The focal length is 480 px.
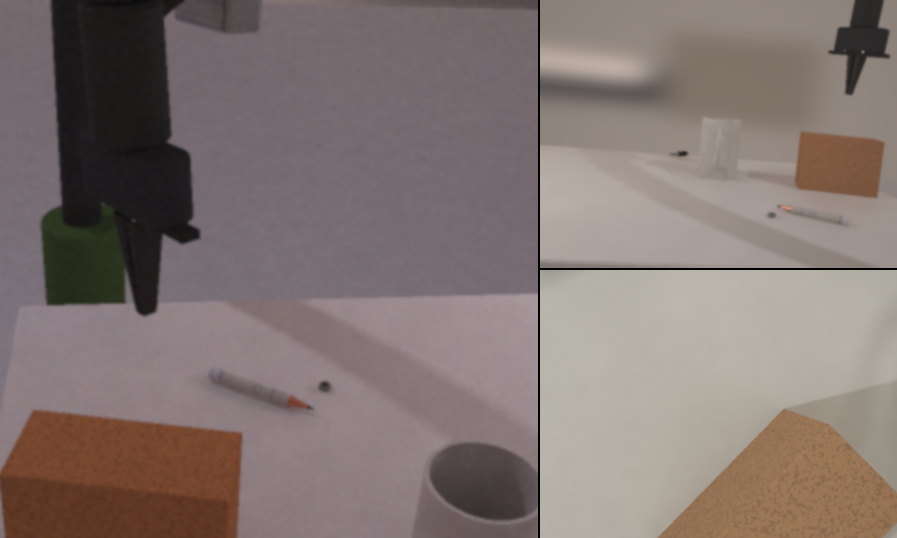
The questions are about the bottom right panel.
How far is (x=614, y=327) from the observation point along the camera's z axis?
32.6cm

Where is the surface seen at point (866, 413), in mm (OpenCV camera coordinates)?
(107, 7, 349)

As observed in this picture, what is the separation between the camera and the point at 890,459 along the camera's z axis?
35.3cm

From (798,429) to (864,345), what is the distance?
0.105 meters

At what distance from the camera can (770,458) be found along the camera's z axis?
0.277 metres

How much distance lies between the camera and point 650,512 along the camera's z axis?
0.338 m

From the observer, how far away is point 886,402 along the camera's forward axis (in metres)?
0.350

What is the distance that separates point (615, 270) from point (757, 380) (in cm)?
12.3

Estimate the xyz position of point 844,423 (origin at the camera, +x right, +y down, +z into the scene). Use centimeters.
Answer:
(9.2, 1.4, 34.8)

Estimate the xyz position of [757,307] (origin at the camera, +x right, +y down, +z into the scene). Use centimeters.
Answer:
(2.7, -6.7, 33.5)

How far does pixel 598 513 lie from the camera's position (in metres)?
0.334

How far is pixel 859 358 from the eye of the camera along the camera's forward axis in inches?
13.59

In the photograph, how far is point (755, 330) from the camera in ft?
1.102

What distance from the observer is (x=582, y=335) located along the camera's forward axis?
0.324 m
